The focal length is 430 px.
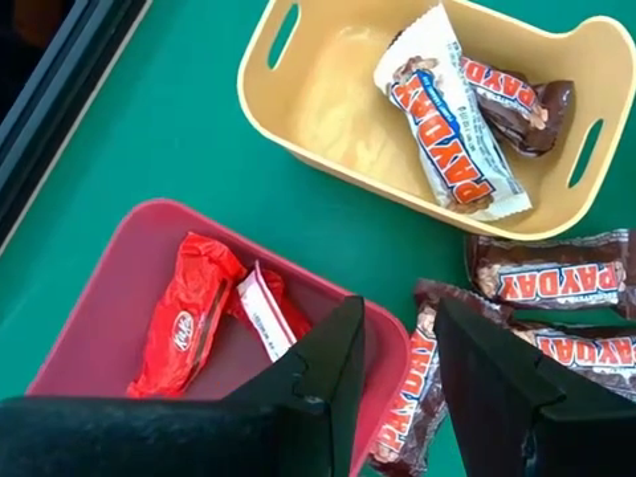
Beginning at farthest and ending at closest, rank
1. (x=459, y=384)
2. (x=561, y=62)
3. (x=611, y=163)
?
(x=611, y=163) > (x=561, y=62) > (x=459, y=384)

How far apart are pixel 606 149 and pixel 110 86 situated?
262mm

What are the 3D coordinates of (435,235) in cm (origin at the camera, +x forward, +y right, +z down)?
(22.6, 6.3, -0.2)

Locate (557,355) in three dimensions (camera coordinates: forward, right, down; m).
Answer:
(0.189, 0.111, 0.054)

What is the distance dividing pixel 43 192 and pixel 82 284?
0.06 metres

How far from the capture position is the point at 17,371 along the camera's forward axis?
0.25 meters

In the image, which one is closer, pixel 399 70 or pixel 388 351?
pixel 388 351

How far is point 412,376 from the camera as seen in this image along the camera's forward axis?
192 mm

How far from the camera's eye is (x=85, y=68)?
25.4cm

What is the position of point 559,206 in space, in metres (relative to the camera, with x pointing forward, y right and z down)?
(0.180, 0.106, -0.014)

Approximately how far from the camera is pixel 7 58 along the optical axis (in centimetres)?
65.6

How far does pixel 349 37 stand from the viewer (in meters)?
0.24

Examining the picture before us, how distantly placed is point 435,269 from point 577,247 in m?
0.07

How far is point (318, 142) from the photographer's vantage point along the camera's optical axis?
0.777ft

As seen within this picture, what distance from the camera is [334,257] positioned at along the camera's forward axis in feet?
0.76

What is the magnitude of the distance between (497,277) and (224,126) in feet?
0.55

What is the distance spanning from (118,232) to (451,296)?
0.482 ft

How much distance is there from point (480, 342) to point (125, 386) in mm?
206

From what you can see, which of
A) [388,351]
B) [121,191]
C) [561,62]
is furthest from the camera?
[121,191]

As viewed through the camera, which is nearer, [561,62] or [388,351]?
[388,351]

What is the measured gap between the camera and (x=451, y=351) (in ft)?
0.28

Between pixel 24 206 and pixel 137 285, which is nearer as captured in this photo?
pixel 137 285

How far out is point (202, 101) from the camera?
0.828ft
